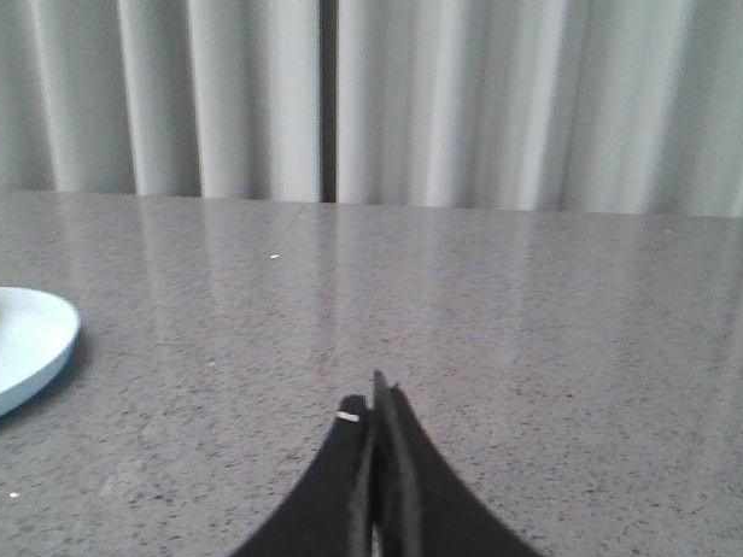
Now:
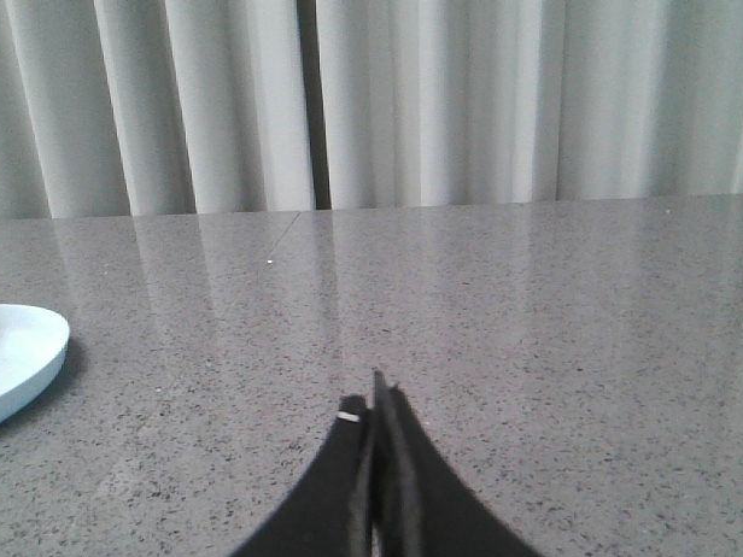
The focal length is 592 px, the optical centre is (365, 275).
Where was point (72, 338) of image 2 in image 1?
[80, 328]
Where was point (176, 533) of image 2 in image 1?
[177, 538]
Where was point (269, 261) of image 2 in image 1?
[273, 255]
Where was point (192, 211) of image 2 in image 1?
[199, 195]
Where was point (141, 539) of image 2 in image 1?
[143, 542]
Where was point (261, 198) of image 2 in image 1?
[268, 186]
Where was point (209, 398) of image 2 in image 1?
[211, 400]
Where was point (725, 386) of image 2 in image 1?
[707, 423]
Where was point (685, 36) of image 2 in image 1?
[700, 57]
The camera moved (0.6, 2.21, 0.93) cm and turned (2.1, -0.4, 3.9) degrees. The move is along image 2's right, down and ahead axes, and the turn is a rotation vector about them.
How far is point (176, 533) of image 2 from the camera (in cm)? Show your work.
Same point in image 1: (177, 538)
Lens distortion: small
Without the rotation = (177, 538) rotated by (-2.1, 0.4, -3.9) degrees = (198, 576)
Parallax in y = 576 - 533 = 43 px
Pixels from centre = 576 - 275 = 301 px
Depth = (focal length * move down - pixels from centre * move ahead) / parallax = (592 * 2.21 - 301 * 0.93) / 43 = (1308.32 - 279.93) / 43 = 1028.39 / 43 = 23.9 cm
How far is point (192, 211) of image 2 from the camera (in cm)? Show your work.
Same point in image 1: (199, 195)
Lens distortion: small
Without the rotation = (199, 195) rotated by (-2.1, 0.4, -3.9) degrees = (200, 228)
Parallax in y = 228 - 211 = 17 px
Pixels from centre = 228 - 275 = -47 px
Depth = (focal length * move down - pixels from centre * move ahead) / parallax = (592 * 2.21 - (-47) * 0.93) / 17 = (1308.32 - (-43.71)) / 17 = 1352.03 / 17 = 79.5 cm
